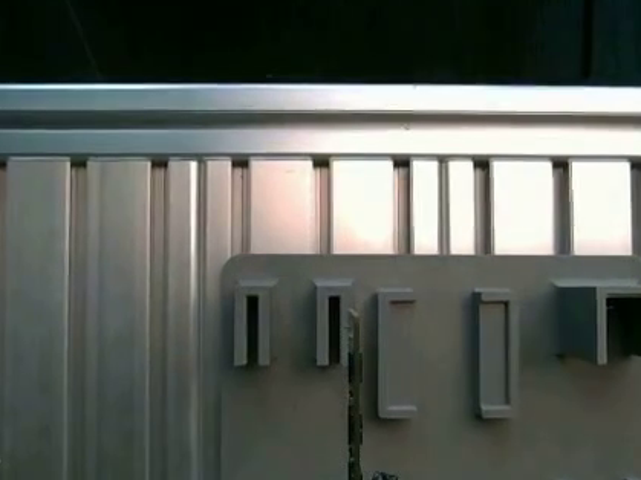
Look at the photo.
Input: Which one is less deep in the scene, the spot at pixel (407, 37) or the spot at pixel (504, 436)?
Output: spot at pixel (504, 436)
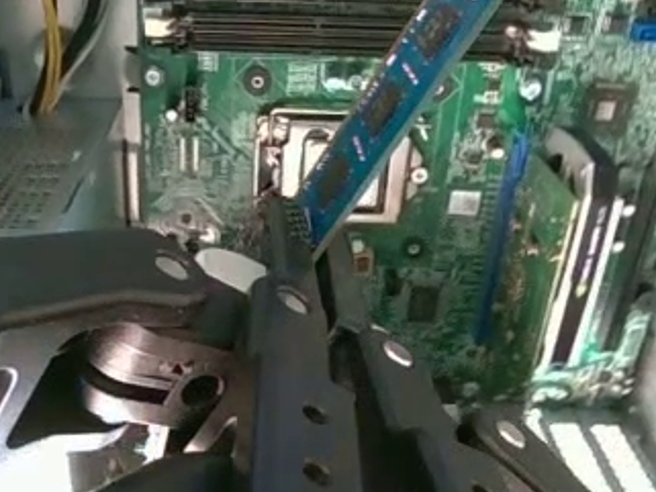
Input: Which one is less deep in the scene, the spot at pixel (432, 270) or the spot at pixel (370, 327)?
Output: spot at pixel (370, 327)
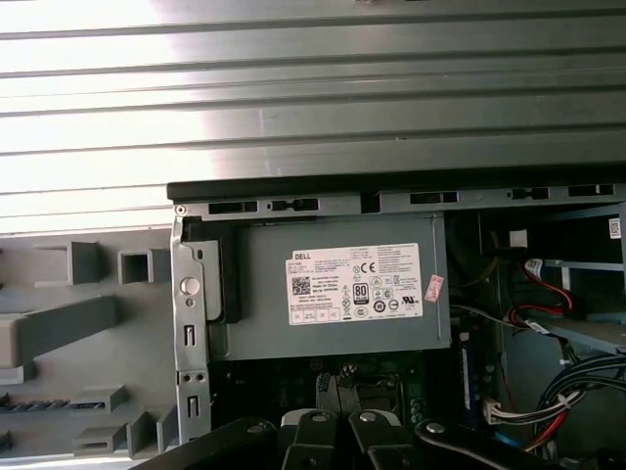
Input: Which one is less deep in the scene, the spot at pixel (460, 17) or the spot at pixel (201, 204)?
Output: spot at pixel (201, 204)
